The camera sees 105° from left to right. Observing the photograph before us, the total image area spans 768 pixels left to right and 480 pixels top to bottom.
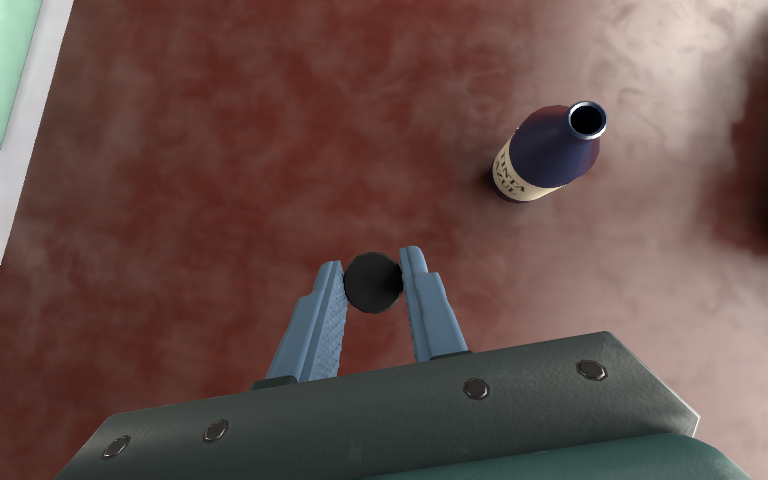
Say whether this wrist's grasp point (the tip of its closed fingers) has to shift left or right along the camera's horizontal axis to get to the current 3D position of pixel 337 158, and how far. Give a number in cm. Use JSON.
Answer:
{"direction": "left", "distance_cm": 4.1}

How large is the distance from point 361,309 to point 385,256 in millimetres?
28

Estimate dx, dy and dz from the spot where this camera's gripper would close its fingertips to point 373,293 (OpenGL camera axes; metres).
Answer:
(0.000, -0.010, 0.011)

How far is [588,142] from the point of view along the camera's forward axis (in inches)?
7.05

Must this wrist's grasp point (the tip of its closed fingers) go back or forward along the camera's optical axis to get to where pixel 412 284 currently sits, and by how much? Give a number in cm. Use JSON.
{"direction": "back", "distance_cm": 3.7}

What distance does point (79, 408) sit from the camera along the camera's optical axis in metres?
0.294

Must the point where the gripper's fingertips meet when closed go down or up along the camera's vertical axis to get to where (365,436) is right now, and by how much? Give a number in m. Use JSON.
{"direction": "down", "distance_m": 0.018}

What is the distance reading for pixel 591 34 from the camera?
0.945ft

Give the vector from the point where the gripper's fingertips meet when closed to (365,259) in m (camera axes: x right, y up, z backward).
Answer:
(-0.003, 0.006, 0.009)

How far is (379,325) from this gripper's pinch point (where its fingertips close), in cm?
14.3

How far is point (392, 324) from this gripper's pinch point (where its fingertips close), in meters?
0.142

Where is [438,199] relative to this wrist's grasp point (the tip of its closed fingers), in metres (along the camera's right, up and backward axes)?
(0.058, 0.055, -0.133)

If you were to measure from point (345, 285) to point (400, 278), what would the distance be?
2.7 centimetres

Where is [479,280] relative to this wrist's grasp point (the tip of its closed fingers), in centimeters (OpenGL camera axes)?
(9.4, -2.2, -12.4)

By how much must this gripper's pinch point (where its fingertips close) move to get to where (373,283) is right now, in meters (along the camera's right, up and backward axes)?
(0.000, -0.005, 0.011)

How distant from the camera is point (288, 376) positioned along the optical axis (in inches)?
3.11

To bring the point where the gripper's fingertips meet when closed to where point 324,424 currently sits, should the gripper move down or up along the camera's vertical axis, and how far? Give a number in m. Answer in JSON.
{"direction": "down", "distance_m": 0.018}

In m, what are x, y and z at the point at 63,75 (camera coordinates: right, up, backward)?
(-0.356, 0.183, -0.329)

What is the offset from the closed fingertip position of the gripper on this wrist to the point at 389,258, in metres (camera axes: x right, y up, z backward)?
(0.008, 0.007, 0.010)

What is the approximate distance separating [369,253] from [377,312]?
0.028 metres
